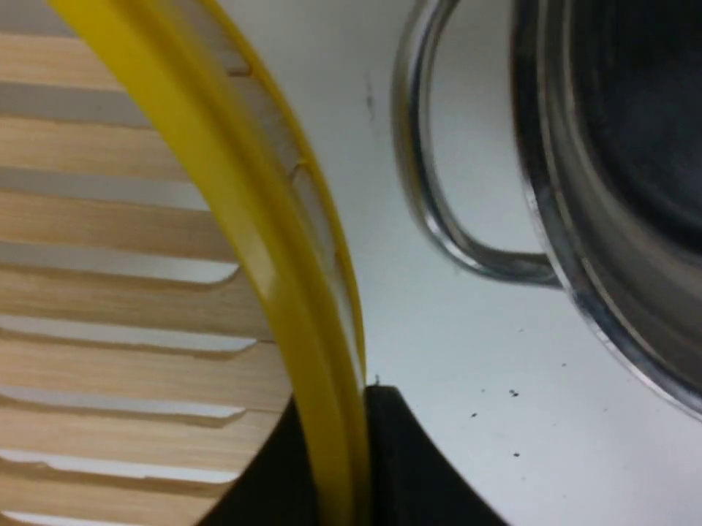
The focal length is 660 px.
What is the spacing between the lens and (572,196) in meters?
0.17

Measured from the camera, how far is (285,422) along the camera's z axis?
99mm

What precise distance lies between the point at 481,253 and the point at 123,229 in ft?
0.28

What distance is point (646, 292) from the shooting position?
196mm

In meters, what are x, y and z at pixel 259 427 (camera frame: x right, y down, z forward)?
(-0.017, 0.031, 0.122)

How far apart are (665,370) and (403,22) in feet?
0.45

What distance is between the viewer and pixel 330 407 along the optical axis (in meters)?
0.08

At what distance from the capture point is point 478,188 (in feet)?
0.80

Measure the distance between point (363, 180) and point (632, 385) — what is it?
0.458 ft

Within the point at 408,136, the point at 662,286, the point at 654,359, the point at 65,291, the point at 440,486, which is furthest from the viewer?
the point at 662,286

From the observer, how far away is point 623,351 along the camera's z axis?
0.17m

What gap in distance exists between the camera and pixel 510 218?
0.25 m

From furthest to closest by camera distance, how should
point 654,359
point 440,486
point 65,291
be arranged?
point 654,359 → point 65,291 → point 440,486

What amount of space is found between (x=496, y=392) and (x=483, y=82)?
12.2cm

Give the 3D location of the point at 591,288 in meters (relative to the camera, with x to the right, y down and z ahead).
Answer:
(0.062, 0.007, 0.174)

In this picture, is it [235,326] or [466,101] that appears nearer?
[235,326]

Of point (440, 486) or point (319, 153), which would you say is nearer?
point (440, 486)

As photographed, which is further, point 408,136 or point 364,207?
point 364,207

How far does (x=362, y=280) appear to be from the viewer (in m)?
0.25

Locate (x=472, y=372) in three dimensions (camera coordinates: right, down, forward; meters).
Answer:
(0.048, 0.044, 0.266)

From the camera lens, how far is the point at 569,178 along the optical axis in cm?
17.1

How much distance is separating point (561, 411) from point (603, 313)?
4.42 inches

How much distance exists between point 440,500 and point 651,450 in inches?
9.37
